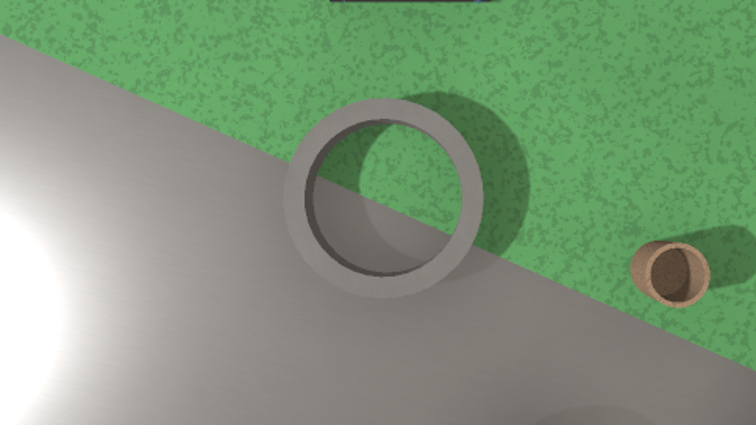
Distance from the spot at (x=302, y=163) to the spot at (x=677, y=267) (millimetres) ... 192 mm
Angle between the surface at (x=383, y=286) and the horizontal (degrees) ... 0 degrees
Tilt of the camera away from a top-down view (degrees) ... 5 degrees
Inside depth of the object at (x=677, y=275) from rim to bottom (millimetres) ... 26 mm
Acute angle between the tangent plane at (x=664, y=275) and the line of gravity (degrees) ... 90 degrees
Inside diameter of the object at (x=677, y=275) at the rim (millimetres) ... 25 mm
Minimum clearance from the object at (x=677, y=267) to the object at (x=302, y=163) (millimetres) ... 80 mm
